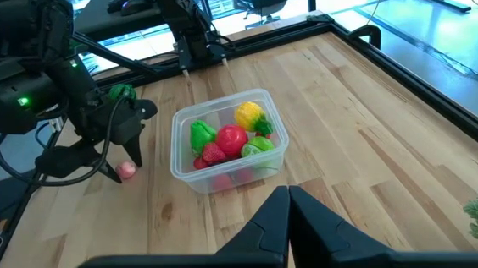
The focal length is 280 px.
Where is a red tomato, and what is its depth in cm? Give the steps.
Location: (231, 139)
Edges: (224, 152), (238, 126)
Size in pixels = sqrt((238 - 224)^2 + (152 - 126)^2) = 30 px
Real size ≈ 4.8 cm
Depth = focal length * real size / size in pixels = 280 * 4.8 / 30 = 44.8 cm
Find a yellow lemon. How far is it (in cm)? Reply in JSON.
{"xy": [248, 112], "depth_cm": 45.4}
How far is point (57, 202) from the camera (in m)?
0.454
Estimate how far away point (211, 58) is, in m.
0.711
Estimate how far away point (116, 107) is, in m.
0.376
